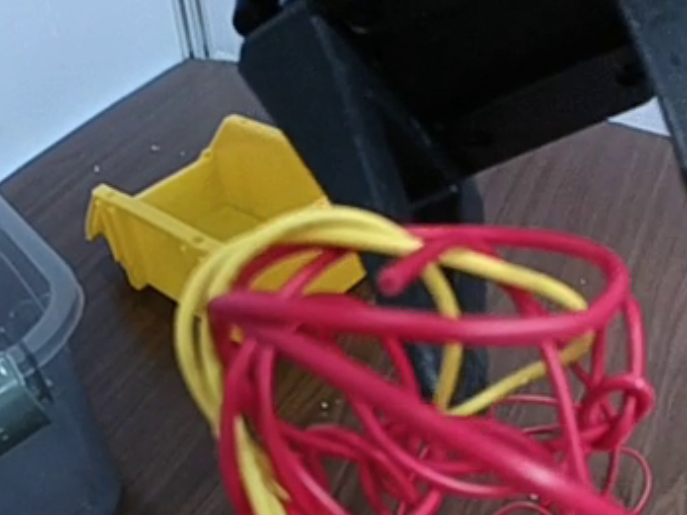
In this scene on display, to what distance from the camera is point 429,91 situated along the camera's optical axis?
0.14m

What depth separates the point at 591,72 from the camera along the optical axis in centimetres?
13.3

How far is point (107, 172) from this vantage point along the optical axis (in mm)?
583

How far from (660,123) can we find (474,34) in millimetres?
566

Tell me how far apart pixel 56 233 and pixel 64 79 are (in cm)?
26.2

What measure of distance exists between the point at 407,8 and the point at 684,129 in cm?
6.1

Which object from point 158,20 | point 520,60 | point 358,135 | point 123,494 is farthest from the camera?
point 158,20

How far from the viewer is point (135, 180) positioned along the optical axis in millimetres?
568

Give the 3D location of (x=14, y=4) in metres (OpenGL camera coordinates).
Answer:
(-0.329, 0.272, -0.598)

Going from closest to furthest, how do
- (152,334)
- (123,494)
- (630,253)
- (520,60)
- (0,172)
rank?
1. (520,60)
2. (123,494)
3. (152,334)
4. (630,253)
5. (0,172)

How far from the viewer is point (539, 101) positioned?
14.1cm

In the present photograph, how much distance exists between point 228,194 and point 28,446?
0.30 metres

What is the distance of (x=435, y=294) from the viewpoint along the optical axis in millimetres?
95

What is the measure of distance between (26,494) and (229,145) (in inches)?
11.71

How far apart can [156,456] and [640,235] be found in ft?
1.20

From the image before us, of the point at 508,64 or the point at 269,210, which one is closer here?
the point at 508,64

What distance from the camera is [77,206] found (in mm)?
541

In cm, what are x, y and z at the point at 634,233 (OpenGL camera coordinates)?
(21.5, 2.3, -46.3)

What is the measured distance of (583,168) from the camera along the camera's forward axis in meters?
0.54

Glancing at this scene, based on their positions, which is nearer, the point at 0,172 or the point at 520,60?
the point at 520,60

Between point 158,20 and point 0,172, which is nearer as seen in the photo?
point 0,172

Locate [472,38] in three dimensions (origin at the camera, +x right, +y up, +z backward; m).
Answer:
(0.026, 0.045, -0.130)

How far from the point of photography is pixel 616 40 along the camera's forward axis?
128 mm
